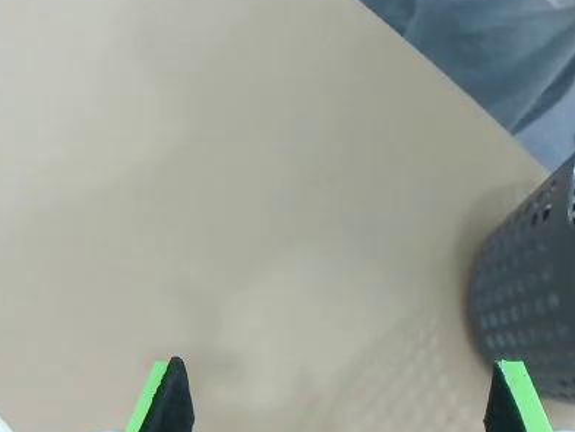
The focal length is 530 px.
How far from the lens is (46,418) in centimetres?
41.4

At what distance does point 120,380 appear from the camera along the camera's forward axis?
1.431 ft

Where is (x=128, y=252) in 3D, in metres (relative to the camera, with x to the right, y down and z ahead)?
(-0.146, 0.033, 0.471)

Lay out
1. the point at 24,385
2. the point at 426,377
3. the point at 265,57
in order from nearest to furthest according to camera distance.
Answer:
1. the point at 24,385
2. the point at 426,377
3. the point at 265,57

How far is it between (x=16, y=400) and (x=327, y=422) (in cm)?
28.2

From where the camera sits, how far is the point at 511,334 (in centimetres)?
41.2

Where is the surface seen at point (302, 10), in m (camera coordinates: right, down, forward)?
(0.013, -0.237, 0.584)

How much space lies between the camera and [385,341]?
0.484 metres

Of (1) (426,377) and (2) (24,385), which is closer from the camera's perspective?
(2) (24,385)

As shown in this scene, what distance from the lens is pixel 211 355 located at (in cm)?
45.6

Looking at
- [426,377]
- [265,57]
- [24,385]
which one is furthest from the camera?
[265,57]

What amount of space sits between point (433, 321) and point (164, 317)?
255 millimetres

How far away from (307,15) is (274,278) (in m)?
0.307

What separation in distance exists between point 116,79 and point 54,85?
6.7 centimetres

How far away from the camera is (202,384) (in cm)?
44.7

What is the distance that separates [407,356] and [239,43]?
0.369 m

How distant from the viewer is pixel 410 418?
1.525 ft

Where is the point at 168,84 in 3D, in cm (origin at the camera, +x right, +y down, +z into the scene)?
(-12.3, -13.5, 52.8)

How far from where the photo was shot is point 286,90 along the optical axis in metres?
0.548

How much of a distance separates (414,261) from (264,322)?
0.528 feet

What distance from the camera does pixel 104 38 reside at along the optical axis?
0.533 meters

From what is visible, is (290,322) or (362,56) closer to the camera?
(290,322)

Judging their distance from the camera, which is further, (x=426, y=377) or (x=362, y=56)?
(x=362, y=56)
